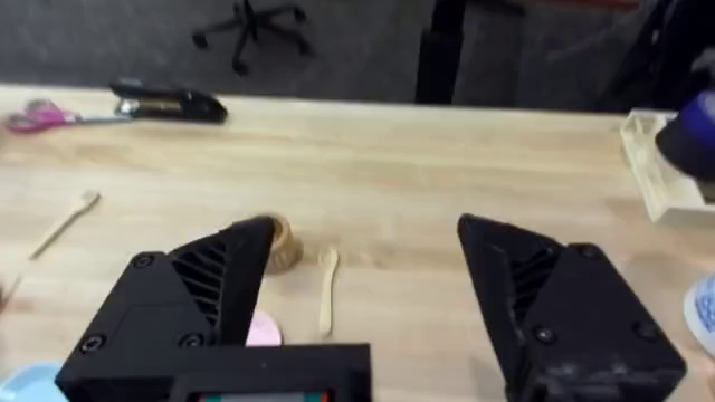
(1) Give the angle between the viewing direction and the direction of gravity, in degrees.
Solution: 38°
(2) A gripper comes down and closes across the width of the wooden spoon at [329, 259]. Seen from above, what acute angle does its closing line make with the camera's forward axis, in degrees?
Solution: 89°
